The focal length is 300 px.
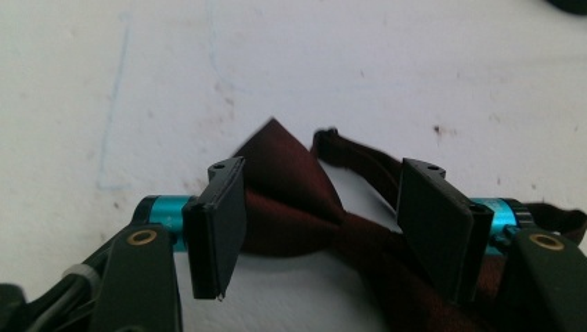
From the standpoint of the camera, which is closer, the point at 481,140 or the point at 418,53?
the point at 481,140

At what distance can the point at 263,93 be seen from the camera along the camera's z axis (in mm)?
177

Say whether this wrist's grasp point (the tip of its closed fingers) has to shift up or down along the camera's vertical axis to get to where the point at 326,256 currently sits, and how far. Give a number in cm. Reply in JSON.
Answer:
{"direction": "down", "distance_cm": 2.3}

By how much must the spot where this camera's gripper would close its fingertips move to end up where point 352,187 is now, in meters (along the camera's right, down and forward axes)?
(0.016, 0.002, 0.018)

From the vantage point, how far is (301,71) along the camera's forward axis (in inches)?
7.55

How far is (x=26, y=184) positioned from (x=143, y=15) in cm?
14.8

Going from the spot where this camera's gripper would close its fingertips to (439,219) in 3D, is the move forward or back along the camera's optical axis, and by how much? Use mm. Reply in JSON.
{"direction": "back", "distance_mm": 35}

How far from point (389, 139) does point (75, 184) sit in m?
0.153

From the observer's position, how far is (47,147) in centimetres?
14.3

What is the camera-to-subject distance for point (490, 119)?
0.580ft

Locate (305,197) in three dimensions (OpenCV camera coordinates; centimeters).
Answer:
(0.4, 1.1, 10.3)

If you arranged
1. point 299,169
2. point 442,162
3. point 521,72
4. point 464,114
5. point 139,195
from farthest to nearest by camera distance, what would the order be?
point 521,72 → point 464,114 → point 442,162 → point 139,195 → point 299,169

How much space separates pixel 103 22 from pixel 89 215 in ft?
0.513

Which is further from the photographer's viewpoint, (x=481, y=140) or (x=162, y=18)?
(x=162, y=18)

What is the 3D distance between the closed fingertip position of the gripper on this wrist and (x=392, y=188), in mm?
31

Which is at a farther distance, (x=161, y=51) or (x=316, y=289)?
(x=161, y=51)

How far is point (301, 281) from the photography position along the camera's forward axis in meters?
0.115

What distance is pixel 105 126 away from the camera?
153 millimetres

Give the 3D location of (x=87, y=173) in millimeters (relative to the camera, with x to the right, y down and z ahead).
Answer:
(-93, 3, 136)

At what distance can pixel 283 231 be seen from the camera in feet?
0.323

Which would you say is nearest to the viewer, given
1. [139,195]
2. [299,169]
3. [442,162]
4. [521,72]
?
[299,169]

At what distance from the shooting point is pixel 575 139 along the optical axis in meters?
0.172

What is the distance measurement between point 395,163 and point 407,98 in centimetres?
7.5

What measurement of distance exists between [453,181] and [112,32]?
0.761 ft

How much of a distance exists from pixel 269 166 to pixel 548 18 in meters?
0.307

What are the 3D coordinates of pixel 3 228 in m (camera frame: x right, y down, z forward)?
(-0.114, 0.025, 0.118)

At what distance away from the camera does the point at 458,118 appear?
0.575ft
